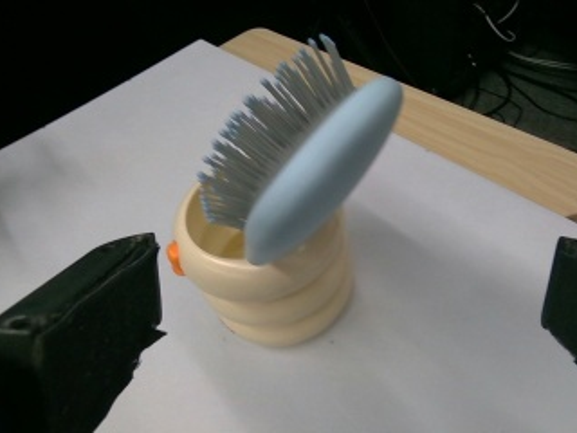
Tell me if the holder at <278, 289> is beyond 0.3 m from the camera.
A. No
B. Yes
A

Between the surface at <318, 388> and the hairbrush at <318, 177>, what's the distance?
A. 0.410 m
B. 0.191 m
B

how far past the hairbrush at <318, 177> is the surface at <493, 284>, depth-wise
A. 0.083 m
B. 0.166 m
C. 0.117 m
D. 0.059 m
B

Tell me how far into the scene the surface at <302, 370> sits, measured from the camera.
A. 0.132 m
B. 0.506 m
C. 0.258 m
C

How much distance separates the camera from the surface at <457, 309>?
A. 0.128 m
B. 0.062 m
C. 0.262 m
C

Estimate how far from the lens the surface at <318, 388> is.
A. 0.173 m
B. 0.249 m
B

